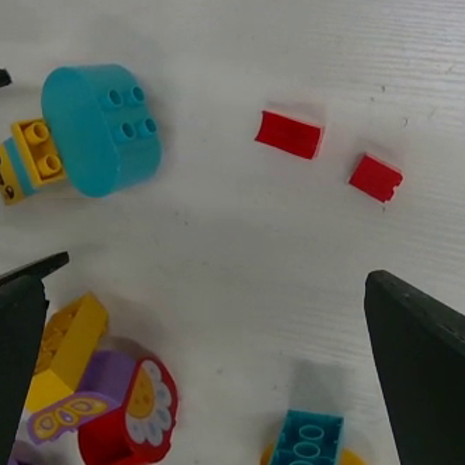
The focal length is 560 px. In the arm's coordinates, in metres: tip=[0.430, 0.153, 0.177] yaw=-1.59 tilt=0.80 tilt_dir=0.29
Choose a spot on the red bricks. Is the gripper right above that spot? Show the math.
Red bricks: pixel (288, 132)
Spot straight below the gripper: (298, 216)
Offset right in the image ~ -0.003 m
Offset up in the image ~ 0.042 m
Image right, in the arm's axes = (cos(yaw), sin(yaw)) = (cos(-1.59), sin(-1.59)) = (-0.019, -1.000)
Image up, in the arm's axes = (-sin(yaw), cos(yaw)) = (1.000, -0.019)
Move = offset right * image right + offset up * image up = -0.003 * (-0.019, -1.000) + 0.042 * (1.000, -0.019) = (0.042, 0.002) m
Target = tip + move = (0.430, 0.153) + (0.042, 0.002) = (0.472, 0.155) m
Length of the move = sqrt(0.042**2 + 0.002**2) = 0.042 m
Lined up (within 0.02 m)? 0.042 >= 0.02, so no
